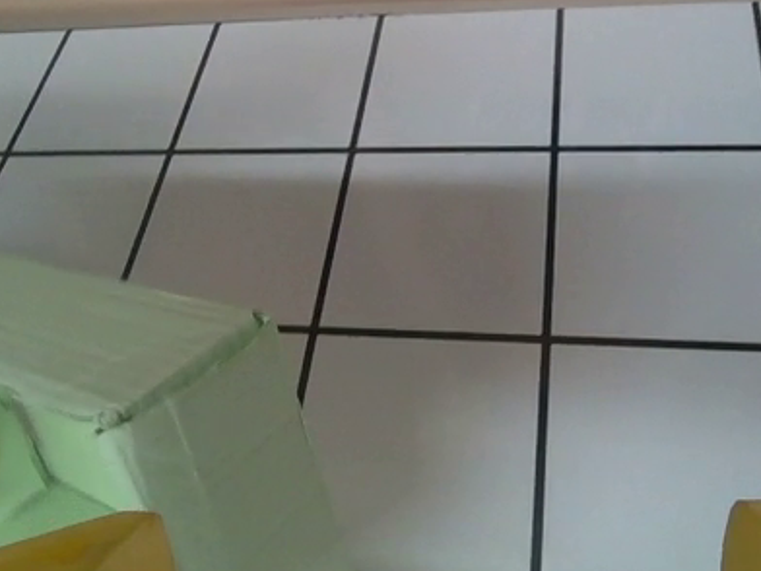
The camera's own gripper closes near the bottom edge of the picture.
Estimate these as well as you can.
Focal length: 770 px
Prompt: Is the box at x=119, y=395 further left than the gripper is?
Response: Yes.

Prompt: how much further forward from fingertips to the box at x=119, y=395
(Unit: cm)
Response: Roughly 5.5 centimetres.

